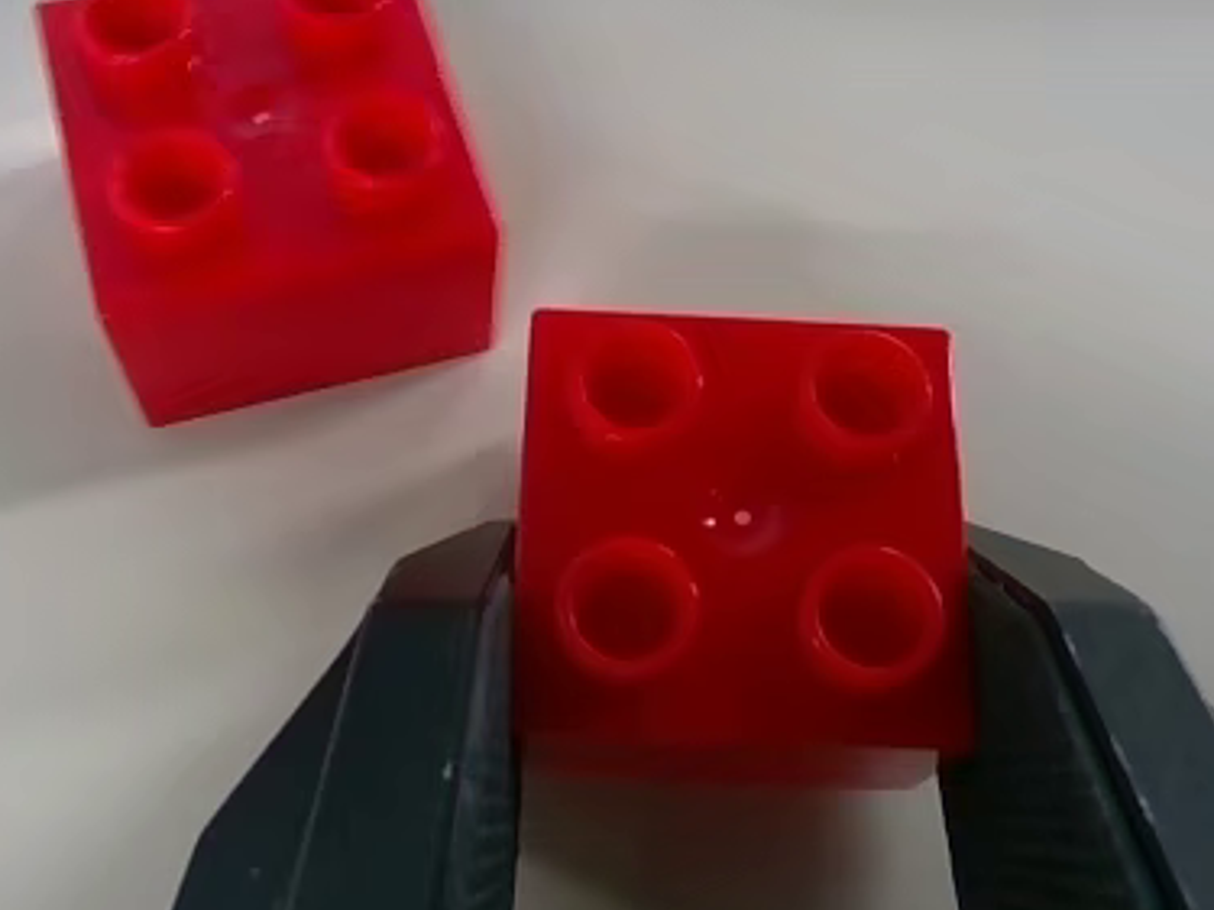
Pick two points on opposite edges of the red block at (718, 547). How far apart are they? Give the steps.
True span ~ 3.3 cm
Edge pixels: (518, 540), (967, 557)
Span in the image = sqrt((967 - 518)**2 + (557 - 540)**2) = 449 px
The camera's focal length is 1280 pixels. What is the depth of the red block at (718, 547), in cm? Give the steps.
Distance = focal length * true span / span in the image = 1280 * 3.3 / 449 = 9.4 cm
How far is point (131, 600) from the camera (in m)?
0.12
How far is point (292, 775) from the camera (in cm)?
6.9
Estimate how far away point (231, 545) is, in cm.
11.6
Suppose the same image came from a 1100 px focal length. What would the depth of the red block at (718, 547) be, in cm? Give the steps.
Distance = focal length * true span / span in the image = 1100 * 3.3 / 449 = 8.1 cm
